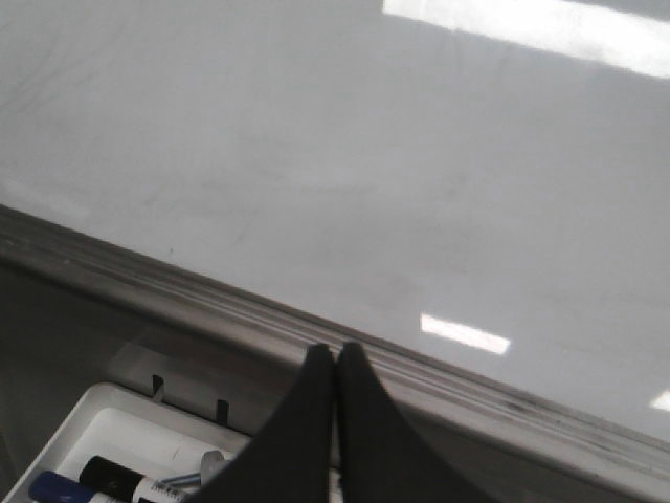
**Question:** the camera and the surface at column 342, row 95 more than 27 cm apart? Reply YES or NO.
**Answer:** NO

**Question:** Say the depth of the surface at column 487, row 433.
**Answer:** 17.3 cm

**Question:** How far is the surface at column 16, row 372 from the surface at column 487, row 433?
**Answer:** 30.3 cm

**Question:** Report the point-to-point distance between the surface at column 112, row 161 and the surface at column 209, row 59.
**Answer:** 5.3 cm

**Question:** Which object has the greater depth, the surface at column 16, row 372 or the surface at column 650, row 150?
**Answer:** The surface at column 16, row 372

